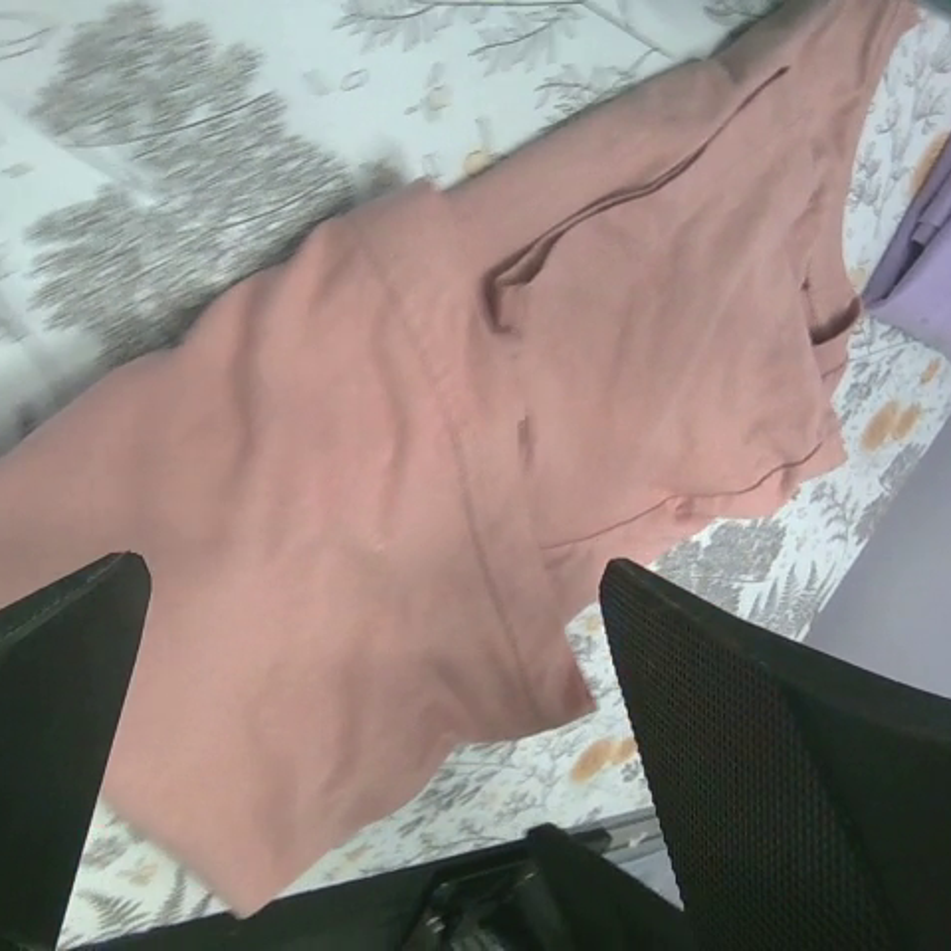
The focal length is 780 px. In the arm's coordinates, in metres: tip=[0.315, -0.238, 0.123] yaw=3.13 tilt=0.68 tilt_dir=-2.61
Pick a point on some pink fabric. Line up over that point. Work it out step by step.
Pink fabric: at (502, 385)
Spot straight below the gripper: (187, 408)
Error right in the picture: about 0.108 m
Error up in the picture: about -0.017 m (as if seen from straight overhead; perspective puts the point's pixel above the landing spot)
Picture right, in the arm's axes = (cos(yaw), sin(yaw)) = (cos(3.13), sin(3.13)) = (-1.000, 0.012)
Picture up, in the arm's axes = (-sin(yaw), cos(yaw)) = (-0.012, -1.000)
Move = error right * picture right + error up * picture up = 0.108 * (-1.000, 0.012) + (-0.017) * (-0.012, -1.000) = (-0.108, 0.018) m
New position = tip + move = (0.315, -0.238) + (-0.108, 0.018) = (0.207, -0.220) m
Length of the move = sqrt((-0.108)^2 + 0.018^2) = 0.109 m
Lined up to begin with (within 0.02 m)? 0.109 >= 0.02, so no
